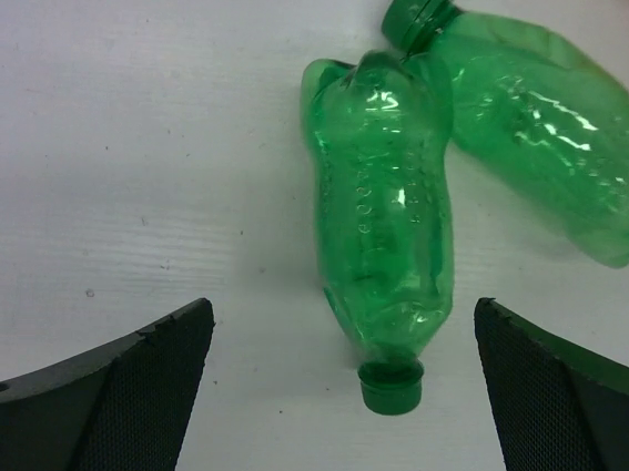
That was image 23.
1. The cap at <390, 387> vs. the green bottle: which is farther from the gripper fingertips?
green bottle
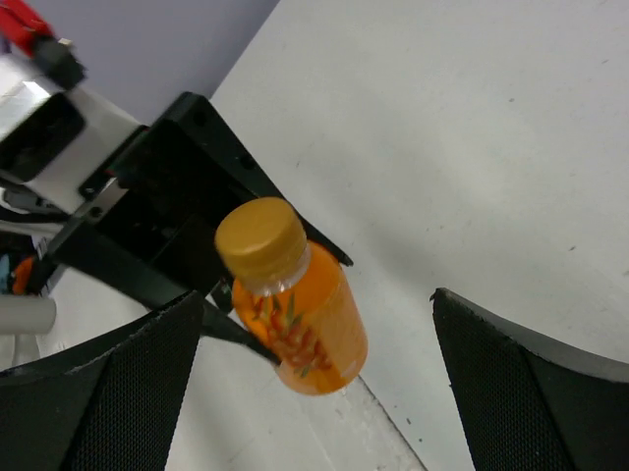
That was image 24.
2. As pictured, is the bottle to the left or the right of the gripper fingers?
left
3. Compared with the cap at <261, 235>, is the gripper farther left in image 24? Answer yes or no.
no
